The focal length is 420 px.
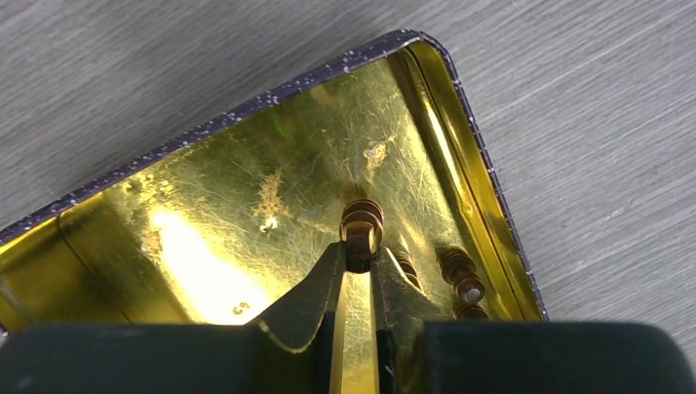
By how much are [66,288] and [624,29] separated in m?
0.25

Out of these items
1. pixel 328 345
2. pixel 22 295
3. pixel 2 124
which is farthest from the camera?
pixel 2 124

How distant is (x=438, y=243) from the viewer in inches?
7.62

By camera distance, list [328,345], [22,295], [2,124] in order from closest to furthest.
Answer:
[328,345] → [22,295] → [2,124]

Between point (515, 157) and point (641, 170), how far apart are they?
0.06m

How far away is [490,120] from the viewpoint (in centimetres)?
17.9

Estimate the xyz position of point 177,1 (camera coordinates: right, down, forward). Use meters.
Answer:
(-0.065, -0.075, 0.164)

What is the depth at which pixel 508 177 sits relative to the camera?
187 millimetres

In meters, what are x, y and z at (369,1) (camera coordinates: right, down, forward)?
(0.009, -0.076, 0.165)

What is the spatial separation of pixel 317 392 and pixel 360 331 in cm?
14.4

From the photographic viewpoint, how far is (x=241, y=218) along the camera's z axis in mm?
188

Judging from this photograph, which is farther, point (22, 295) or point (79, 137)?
point (79, 137)

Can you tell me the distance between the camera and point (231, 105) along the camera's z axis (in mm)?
176

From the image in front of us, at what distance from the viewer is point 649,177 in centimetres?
18.8

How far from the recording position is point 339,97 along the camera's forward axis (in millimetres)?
172

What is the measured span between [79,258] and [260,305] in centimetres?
8.3

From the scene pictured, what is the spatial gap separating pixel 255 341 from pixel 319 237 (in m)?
0.15

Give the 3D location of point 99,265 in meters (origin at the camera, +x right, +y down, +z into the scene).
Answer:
(-0.112, 0.031, 0.194)

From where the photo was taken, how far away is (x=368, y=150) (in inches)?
7.06

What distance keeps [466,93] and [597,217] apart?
8.8 centimetres

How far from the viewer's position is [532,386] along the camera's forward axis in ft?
0.10

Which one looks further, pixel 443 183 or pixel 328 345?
pixel 443 183
